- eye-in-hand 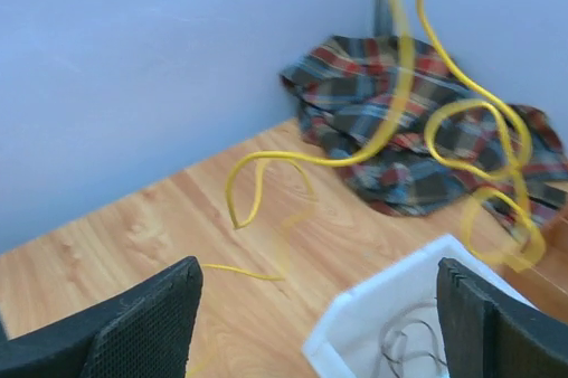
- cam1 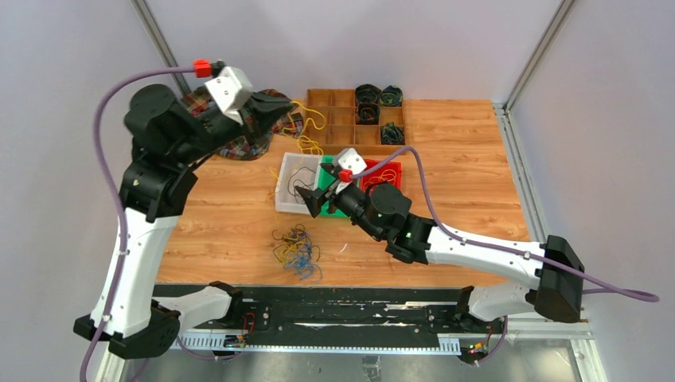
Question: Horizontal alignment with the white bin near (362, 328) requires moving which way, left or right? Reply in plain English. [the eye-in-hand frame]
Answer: Right, I think.

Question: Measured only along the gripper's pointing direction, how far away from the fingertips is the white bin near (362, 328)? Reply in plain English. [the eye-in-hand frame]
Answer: About 0.14 m.

